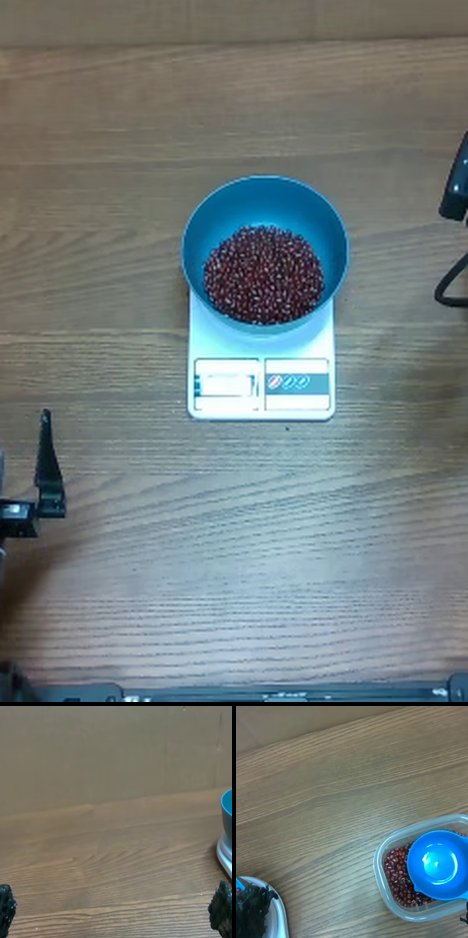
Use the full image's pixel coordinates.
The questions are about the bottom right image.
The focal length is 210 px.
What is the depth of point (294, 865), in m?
0.350
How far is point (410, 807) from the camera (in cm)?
37.6
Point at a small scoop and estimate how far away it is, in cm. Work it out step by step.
Pixel: (441, 864)
Edges: (439, 899), (447, 830)
Apparent span = sqrt((447 - 439)**2 + (899 - 830)**2) = 69 px
Physical span ~ 8.8 cm
Distance from the camera = focal length * physical span / apparent span = 210 * 8.8 / 69 = 26.8 cm
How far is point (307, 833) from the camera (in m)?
0.367
